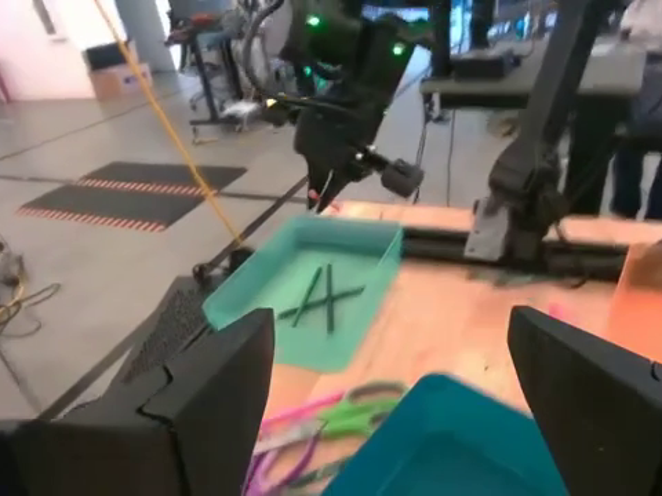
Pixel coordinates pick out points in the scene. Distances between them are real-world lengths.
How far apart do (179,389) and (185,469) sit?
0.01 m

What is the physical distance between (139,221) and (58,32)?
4.22 meters

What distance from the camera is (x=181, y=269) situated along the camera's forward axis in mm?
2429

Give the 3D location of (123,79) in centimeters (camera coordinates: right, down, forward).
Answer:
(-267.4, -218.3, 590.5)

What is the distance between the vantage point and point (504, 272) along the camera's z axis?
0.62m

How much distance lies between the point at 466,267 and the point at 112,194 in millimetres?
3415

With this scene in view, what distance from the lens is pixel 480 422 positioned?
0.39 meters

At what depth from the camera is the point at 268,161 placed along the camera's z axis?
3.74m

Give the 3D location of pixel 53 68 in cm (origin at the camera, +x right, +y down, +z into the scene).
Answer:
(-355.1, -230.5, 588.7)

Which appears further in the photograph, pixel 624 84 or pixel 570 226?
pixel 624 84

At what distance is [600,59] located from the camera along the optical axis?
40.13 inches

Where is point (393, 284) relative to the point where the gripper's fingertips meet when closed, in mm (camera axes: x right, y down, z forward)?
(74, 32, 526)

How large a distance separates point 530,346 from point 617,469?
0.099 feet

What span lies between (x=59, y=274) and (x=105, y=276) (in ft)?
0.94

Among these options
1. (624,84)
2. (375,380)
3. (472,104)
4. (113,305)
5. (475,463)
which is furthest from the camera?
(113,305)

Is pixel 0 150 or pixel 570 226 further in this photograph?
pixel 0 150

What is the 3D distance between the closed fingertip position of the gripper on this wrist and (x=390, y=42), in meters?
0.35

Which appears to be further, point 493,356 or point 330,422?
point 493,356

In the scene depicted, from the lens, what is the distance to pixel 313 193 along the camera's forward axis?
492mm

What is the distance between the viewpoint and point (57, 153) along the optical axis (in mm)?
4566

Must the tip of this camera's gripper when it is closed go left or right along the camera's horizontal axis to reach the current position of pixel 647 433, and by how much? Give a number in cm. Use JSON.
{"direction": "right", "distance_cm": 3.0}

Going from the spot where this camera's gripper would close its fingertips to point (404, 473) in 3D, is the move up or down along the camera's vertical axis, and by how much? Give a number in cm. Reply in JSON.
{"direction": "down", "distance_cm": 18.2}

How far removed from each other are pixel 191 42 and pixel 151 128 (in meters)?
1.15

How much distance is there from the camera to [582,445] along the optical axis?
7.7 centimetres

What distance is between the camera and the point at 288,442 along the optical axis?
423 millimetres

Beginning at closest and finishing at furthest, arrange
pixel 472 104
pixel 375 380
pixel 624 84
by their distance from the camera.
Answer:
pixel 375 380, pixel 624 84, pixel 472 104

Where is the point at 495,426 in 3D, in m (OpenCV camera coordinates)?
(0.142, 0.154, 0.374)
